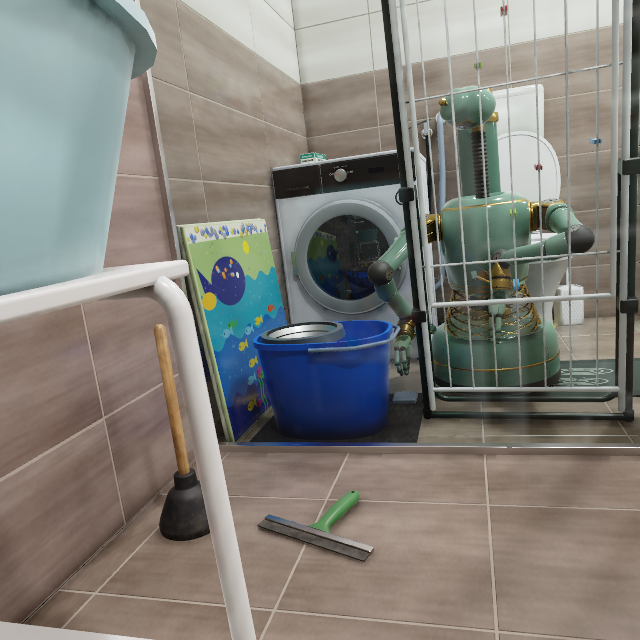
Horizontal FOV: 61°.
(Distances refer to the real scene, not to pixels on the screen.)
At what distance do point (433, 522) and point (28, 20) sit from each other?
1.000 metres

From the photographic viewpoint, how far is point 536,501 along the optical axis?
3.504 ft

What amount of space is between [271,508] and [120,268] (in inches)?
32.65

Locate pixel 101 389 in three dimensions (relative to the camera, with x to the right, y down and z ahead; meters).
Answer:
(-0.451, 0.143, 1.110)

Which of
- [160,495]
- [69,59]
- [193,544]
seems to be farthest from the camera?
[160,495]

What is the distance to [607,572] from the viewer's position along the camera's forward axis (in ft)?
2.787

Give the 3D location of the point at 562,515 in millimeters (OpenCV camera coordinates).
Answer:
(456, 368, 1012)

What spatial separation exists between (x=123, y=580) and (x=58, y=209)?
84.6cm

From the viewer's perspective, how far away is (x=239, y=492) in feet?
4.082

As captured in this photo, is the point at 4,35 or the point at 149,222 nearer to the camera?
the point at 4,35

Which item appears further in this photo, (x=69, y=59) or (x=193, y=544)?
(x=193, y=544)

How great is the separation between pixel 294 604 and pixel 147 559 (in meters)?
0.333

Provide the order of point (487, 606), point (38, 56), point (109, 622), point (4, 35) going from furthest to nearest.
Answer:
point (109, 622) → point (487, 606) → point (38, 56) → point (4, 35)

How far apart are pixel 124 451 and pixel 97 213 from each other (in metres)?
0.886

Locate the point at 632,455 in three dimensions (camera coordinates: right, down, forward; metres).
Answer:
(0.698, 0.303, 1.202)

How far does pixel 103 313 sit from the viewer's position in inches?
44.50

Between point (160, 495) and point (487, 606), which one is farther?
point (160, 495)

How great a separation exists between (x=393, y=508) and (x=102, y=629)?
22.23 inches

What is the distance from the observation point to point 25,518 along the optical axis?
0.908m

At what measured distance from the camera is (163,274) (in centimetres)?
45.0

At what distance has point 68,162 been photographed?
0.353m

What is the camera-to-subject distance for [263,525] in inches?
42.50

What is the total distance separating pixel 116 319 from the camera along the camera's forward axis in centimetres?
117.0
